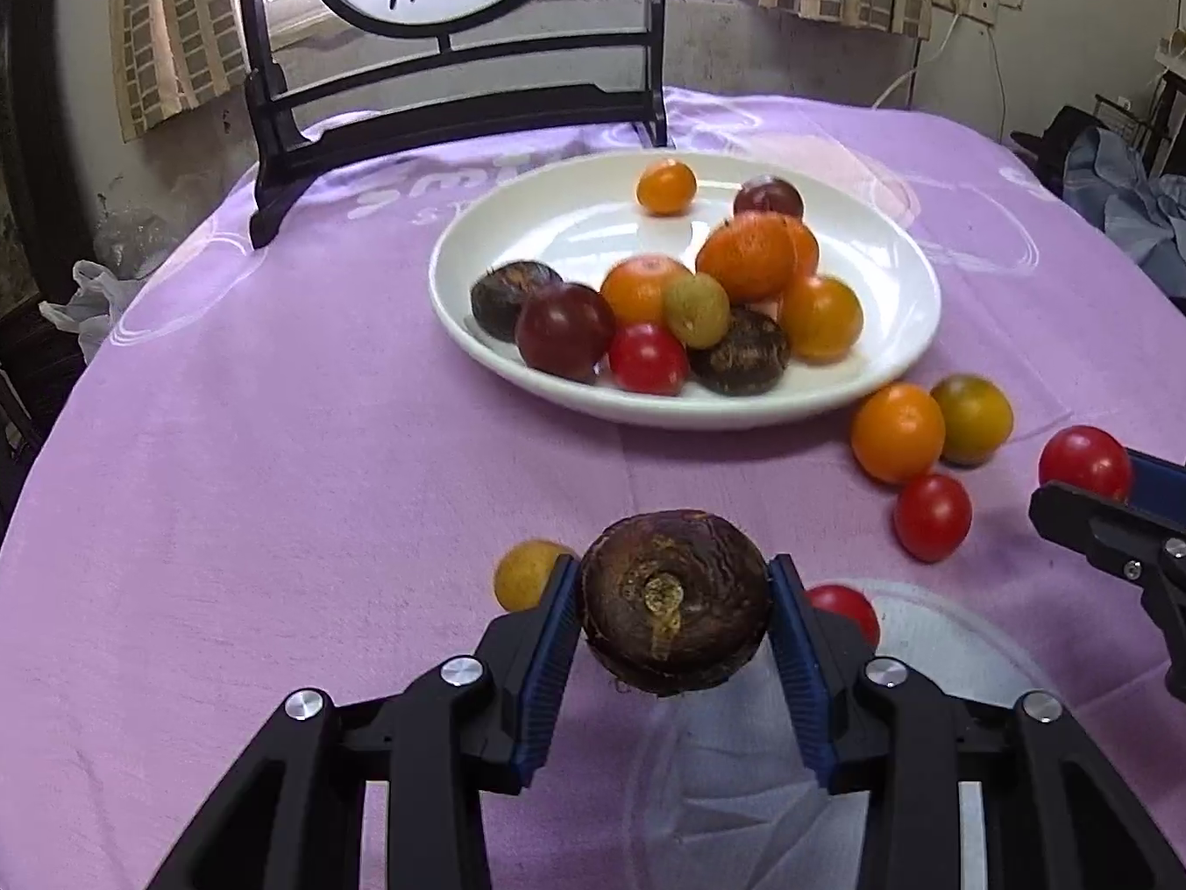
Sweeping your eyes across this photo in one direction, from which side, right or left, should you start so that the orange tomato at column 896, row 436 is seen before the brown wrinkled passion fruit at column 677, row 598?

Right

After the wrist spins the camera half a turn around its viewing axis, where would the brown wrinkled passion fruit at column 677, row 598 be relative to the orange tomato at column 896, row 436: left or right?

Right

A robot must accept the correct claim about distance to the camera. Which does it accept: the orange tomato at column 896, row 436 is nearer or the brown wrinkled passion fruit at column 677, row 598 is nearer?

The brown wrinkled passion fruit is nearer

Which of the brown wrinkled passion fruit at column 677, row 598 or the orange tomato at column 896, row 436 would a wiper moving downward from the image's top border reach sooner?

The orange tomato

